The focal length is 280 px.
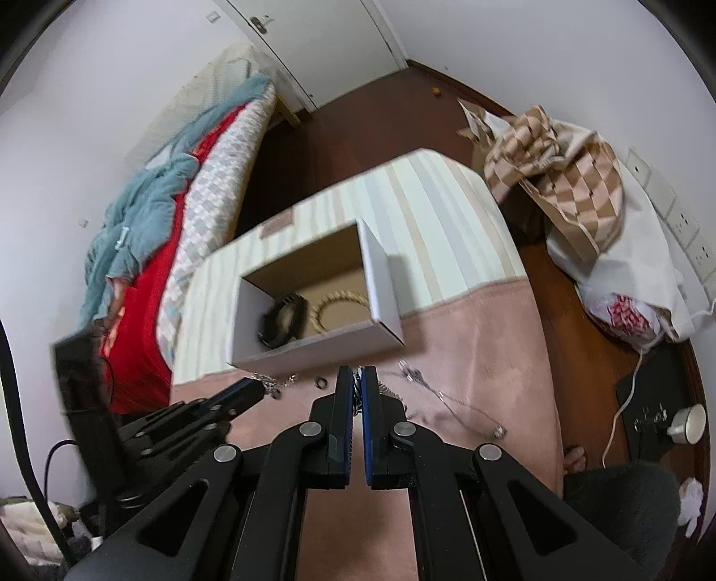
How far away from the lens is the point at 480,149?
25.69 inches

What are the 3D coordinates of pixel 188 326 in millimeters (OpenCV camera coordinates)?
(-339, 45, 481)

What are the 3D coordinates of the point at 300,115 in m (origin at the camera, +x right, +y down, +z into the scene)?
(-0.467, -1.581, 1.892)

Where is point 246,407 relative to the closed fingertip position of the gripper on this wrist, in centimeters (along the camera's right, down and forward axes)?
(-8.4, 4.2, 5.7)

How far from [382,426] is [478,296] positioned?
216 mm

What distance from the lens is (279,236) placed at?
17.65 inches

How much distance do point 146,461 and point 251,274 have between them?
10.29 inches

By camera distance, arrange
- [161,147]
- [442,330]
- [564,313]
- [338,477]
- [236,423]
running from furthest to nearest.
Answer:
1. [161,147]
2. [564,313]
3. [236,423]
4. [442,330]
5. [338,477]

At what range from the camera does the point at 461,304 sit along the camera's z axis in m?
0.26

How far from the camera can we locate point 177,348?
0.47 m

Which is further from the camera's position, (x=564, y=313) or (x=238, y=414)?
(x=564, y=313)

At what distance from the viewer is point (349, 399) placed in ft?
0.30

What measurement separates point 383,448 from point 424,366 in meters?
0.19

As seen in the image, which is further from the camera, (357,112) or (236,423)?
(357,112)

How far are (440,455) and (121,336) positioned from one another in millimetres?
838

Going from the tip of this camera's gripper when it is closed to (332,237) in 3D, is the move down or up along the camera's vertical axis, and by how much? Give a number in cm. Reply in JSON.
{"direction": "up", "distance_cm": 10.8}

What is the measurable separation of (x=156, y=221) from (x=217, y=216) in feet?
0.72

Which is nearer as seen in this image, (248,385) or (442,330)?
(248,385)

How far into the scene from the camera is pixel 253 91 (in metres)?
1.24

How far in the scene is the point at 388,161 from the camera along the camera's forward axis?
112.1 cm

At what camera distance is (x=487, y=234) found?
0.910 ft

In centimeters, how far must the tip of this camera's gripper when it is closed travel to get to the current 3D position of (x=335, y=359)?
16.1

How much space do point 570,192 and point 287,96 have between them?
2158 mm

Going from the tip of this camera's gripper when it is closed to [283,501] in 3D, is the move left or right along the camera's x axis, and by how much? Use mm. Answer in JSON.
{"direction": "left", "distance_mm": 17}

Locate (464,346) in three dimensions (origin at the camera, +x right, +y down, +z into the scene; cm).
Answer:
(10.1, 4.0, 24.4)

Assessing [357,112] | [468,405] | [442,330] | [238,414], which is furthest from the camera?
[357,112]

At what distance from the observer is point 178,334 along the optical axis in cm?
49.0
